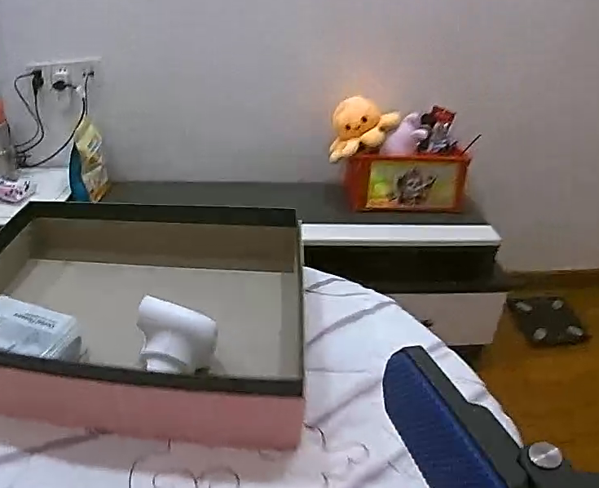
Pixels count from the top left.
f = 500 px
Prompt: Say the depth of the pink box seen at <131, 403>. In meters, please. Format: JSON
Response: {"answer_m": 0.28}

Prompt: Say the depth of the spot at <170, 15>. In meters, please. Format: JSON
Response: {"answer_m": 1.25}

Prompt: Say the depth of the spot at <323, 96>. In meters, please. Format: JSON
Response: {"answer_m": 1.40}

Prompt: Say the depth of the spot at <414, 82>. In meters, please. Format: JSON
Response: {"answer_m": 1.39}

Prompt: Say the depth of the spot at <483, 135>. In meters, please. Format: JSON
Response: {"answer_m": 1.48}

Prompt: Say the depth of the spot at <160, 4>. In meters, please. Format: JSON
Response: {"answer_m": 1.24}

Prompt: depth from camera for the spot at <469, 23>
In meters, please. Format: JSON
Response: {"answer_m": 1.32}

